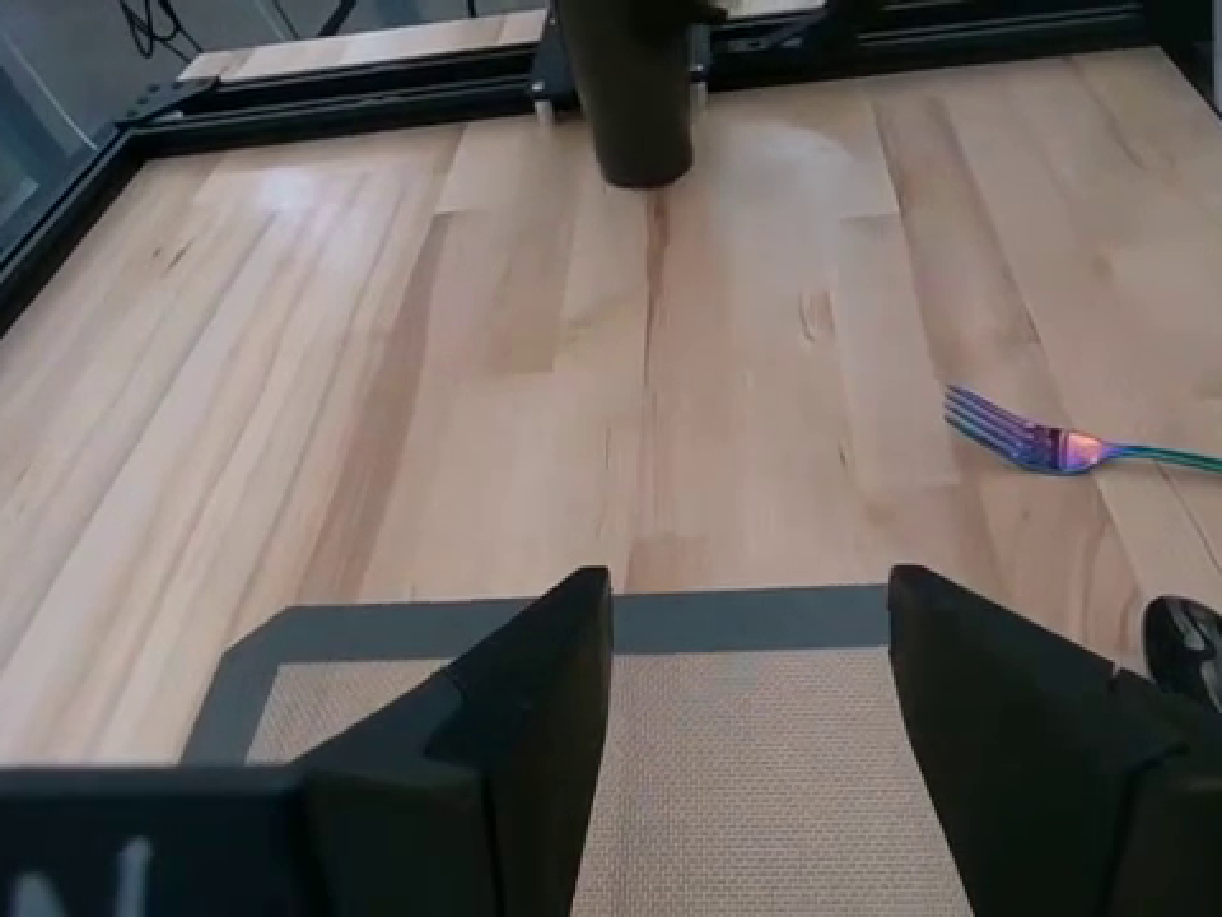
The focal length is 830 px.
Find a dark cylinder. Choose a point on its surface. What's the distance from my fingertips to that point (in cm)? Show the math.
Where the fingertips would meet: at (757, 611), depth ≈ 11.0 cm
Dark cylinder: at (627, 42), depth ≈ 43.3 cm
Forward = object depth - fingertip depth = 43.3 - 11.0 = 32.3 cm
Right of the fingertips ≈ -3.8 cm
Down from the fingertips ≈ -24.3 cm
Distance = sqrt(forward^2 + right^2 + down^2) = sqrt(32.3^2 + (-3.8)^2 + (-24.3)^2) = 40.6 cm
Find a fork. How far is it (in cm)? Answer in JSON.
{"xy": [1050, 449], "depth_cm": 33.6}
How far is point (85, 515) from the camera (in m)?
0.38
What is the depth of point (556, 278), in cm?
45.5
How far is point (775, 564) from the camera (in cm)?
32.0
